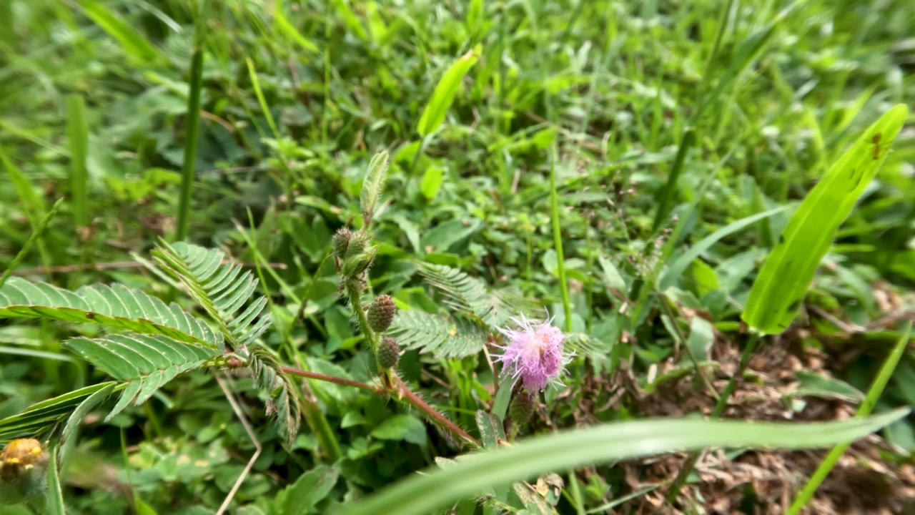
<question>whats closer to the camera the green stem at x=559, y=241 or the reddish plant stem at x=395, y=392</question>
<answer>the reddish plant stem</answer>
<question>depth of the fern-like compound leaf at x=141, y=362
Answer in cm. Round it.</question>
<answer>approximately 12 cm</answer>
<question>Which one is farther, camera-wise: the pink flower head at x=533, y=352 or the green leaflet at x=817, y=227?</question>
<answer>the green leaflet</answer>
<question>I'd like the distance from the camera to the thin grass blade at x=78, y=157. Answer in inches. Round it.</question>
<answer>approximately 9 in</answer>
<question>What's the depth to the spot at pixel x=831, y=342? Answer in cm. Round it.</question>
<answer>approximately 22 cm</answer>
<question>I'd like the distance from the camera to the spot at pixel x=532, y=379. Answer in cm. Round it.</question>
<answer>approximately 14 cm</answer>
